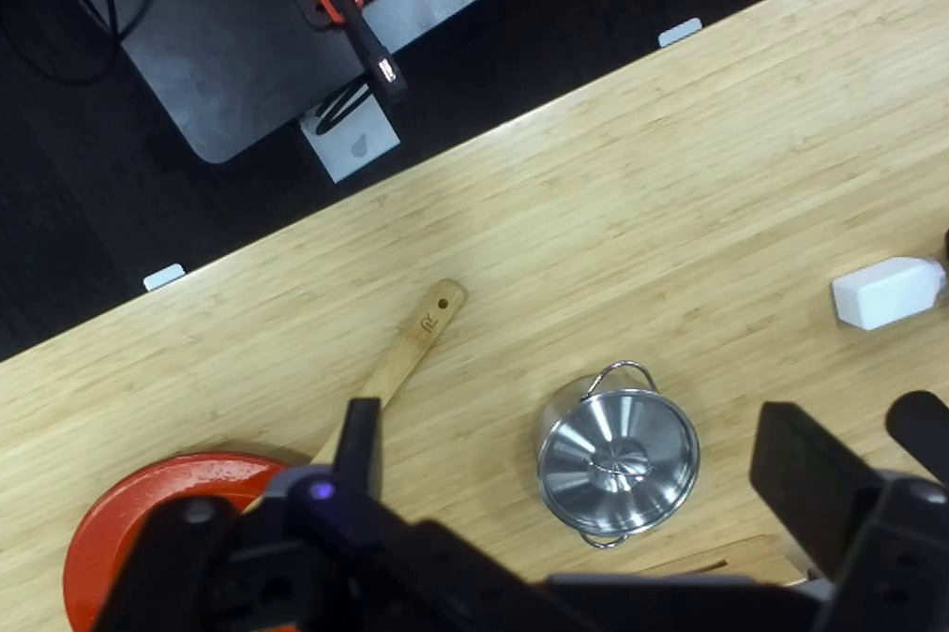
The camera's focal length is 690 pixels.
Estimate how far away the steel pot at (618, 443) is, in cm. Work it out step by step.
True size: about 12.0 cm
Edge pixels: (547, 506), (674, 405)
Apparent size = sqrt((674 - 547)^2 + (506 - 405)^2) = 162 px
Distance from the camera = focal length * true size / apparent size = 690 * 12.0 / 162 = 51.1 cm
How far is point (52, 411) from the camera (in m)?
0.528
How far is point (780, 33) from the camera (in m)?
0.481
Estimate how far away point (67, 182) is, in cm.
129.9
